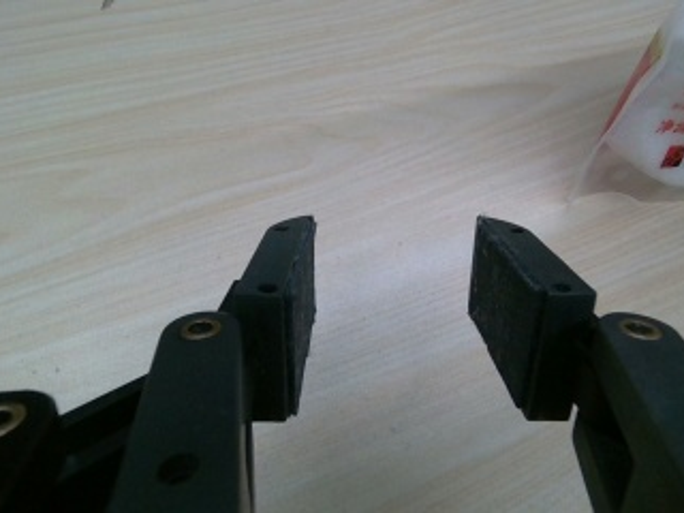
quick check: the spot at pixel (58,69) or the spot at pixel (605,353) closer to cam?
the spot at pixel (605,353)
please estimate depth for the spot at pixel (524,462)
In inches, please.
5.2 in
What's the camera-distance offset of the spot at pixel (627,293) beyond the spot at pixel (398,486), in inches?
1.3 in
